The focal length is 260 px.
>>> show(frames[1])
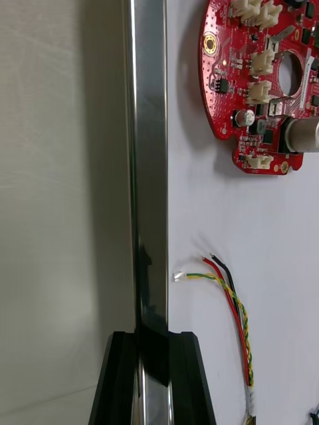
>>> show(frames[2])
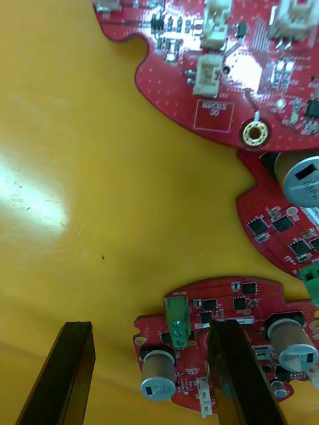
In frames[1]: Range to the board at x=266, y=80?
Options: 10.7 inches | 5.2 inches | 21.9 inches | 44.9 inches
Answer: 5.2 inches
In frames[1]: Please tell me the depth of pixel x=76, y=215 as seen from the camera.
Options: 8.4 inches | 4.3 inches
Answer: 4.3 inches
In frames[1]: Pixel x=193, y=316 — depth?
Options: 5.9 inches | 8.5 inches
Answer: 5.9 inches
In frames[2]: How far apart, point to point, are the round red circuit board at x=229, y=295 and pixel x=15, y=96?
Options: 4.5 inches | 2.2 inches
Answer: 4.5 inches
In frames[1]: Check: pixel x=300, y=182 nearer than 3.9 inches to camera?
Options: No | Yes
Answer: No
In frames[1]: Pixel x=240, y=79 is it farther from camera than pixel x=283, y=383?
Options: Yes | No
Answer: No
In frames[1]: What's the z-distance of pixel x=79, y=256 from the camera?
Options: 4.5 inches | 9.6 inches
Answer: 4.5 inches
